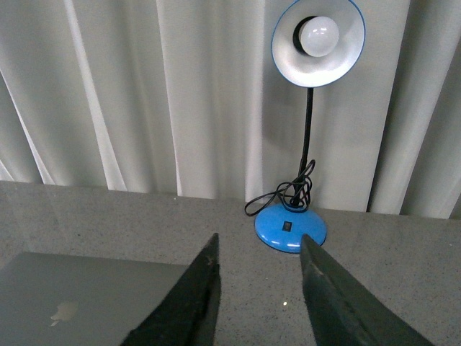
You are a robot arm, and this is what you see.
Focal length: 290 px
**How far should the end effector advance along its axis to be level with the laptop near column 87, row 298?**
197 millimeters forward.

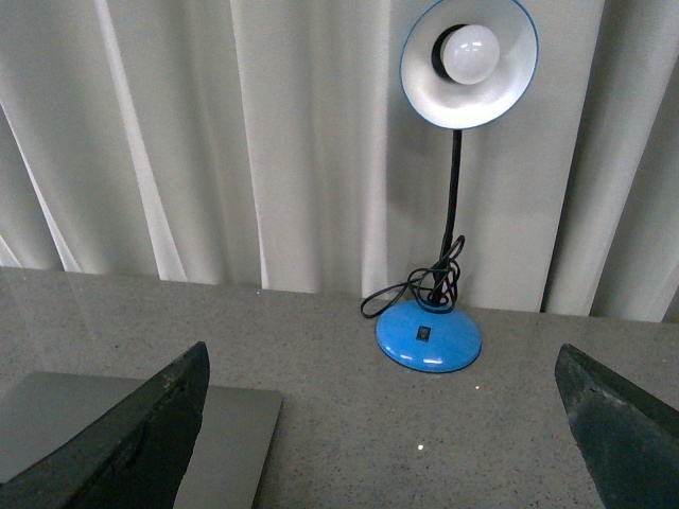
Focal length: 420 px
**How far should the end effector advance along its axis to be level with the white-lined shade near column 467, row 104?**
344 millimeters forward.

